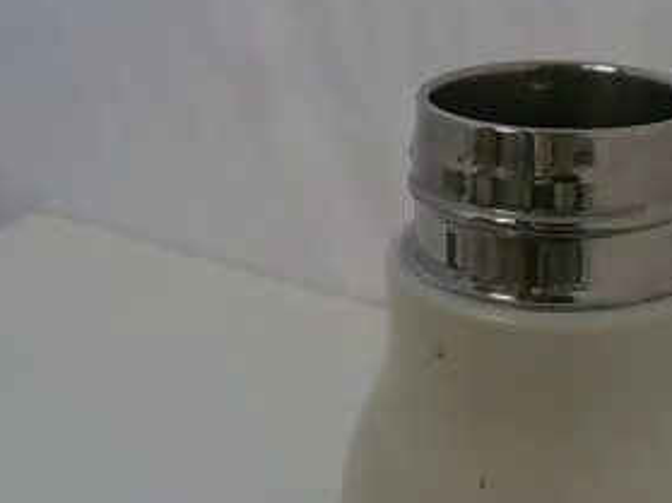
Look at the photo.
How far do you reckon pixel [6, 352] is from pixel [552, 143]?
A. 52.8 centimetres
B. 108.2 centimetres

A. 52.8 centimetres

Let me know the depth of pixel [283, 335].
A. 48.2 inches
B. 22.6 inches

B. 22.6 inches

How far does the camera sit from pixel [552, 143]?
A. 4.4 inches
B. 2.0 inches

A. 4.4 inches

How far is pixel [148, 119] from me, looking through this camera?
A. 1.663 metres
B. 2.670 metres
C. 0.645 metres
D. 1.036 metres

C. 0.645 metres

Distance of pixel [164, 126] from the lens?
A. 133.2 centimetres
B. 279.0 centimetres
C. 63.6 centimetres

C. 63.6 centimetres

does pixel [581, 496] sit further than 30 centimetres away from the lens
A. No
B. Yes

A. No

